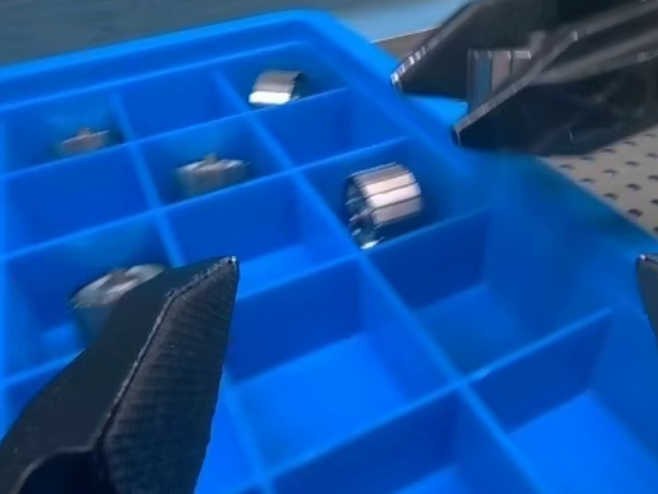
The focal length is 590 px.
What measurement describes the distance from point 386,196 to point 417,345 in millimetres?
70

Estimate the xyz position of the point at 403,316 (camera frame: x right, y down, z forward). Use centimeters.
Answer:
(2.2, 2.0, 17.1)

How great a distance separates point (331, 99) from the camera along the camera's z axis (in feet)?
0.903

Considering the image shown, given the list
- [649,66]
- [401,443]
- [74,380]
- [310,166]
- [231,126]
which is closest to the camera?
[74,380]

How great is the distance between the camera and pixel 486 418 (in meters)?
0.144

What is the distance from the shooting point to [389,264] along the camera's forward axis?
0.195 meters

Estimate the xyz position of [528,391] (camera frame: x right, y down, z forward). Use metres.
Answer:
(0.057, 0.041, 0.164)

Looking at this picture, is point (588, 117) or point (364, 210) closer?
point (588, 117)

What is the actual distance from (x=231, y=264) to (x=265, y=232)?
13.5 cm

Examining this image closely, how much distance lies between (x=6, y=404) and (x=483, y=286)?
0.153 meters

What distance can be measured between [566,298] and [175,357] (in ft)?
0.446

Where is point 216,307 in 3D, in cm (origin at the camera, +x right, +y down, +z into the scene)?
(-1.8, 1.0, 9.5)

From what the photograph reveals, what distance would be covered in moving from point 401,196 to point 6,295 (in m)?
0.137

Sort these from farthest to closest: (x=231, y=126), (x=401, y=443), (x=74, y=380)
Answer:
(x=231, y=126) > (x=401, y=443) > (x=74, y=380)

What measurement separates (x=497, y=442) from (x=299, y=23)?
24.3 cm

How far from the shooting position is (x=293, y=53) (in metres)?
0.310

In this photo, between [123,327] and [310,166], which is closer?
[123,327]

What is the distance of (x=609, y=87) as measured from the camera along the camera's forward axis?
117 millimetres

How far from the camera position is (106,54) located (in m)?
0.285

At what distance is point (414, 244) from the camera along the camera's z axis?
0.195 metres

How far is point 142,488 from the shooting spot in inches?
2.73

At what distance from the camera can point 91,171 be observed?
0.821ft

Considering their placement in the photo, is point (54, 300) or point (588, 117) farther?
point (54, 300)
